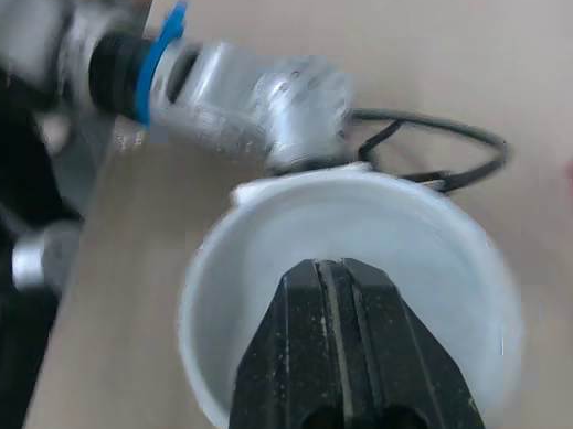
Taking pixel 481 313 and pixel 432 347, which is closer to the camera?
pixel 432 347

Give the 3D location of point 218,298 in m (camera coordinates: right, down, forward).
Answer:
(-0.016, 0.019, 0.098)

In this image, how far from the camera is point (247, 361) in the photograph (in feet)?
0.20

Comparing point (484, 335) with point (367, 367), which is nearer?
point (367, 367)

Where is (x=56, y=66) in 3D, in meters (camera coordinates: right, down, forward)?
(-0.133, -0.086, 0.255)

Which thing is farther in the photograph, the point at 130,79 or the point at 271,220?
the point at 130,79

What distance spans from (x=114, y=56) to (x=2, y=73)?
65 millimetres

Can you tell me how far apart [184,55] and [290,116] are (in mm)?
70

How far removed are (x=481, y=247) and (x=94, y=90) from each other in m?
0.23

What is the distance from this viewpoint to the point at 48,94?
0.861 feet

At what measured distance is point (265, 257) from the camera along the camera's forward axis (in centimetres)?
10.7

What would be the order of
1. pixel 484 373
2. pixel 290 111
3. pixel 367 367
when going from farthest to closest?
1. pixel 290 111
2. pixel 484 373
3. pixel 367 367

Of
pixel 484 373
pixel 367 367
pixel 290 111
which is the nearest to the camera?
pixel 367 367

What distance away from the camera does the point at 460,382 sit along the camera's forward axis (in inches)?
2.32

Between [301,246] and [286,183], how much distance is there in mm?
16

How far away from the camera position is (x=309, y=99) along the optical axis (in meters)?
0.23

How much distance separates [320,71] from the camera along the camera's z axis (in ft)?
0.77

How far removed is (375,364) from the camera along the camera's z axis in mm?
60

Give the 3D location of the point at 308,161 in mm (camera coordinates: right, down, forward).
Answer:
(11, -25, 211)

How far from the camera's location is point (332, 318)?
0.07 metres

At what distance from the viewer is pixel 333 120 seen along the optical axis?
227mm

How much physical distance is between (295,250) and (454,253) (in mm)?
37

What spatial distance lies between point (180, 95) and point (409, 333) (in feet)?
0.68
